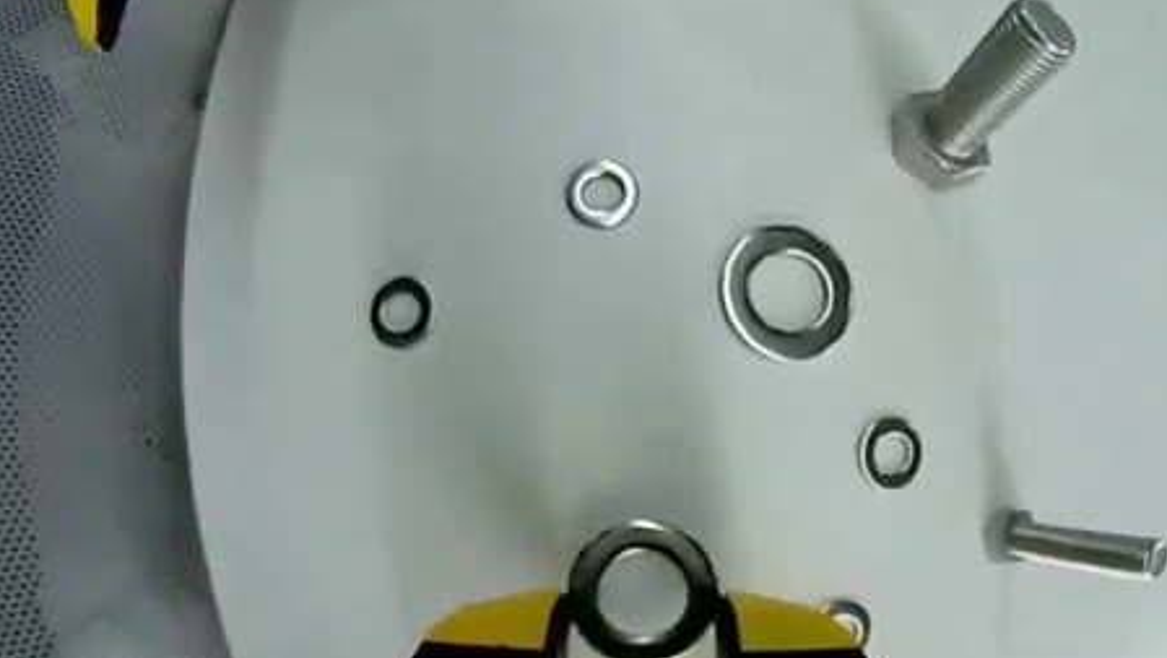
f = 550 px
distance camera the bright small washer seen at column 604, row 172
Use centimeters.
14.3 cm
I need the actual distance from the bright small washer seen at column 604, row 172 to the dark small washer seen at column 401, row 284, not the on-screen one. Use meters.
0.062 m
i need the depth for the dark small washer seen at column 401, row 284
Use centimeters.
13.9 cm
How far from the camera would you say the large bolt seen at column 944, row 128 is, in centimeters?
12.5 cm
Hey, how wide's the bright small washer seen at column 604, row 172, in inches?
0.7 in
